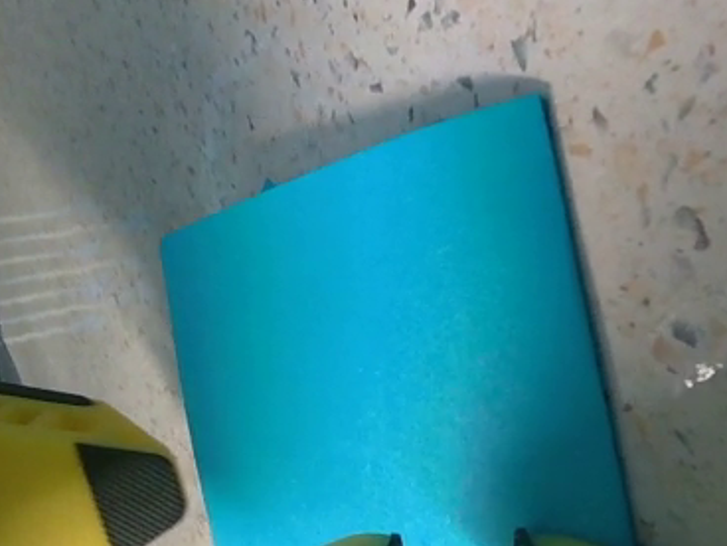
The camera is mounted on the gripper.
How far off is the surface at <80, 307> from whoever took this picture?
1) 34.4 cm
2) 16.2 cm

1) 34.4 cm

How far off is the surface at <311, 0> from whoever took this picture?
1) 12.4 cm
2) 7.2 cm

1) 12.4 cm

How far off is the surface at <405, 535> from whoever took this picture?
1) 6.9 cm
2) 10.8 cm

2) 10.8 cm

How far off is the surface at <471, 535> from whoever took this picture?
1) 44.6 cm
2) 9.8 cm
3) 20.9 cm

2) 9.8 cm

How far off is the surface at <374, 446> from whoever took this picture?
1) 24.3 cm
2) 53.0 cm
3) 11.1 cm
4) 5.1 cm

3) 11.1 cm

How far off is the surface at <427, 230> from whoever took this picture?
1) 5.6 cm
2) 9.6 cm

2) 9.6 cm

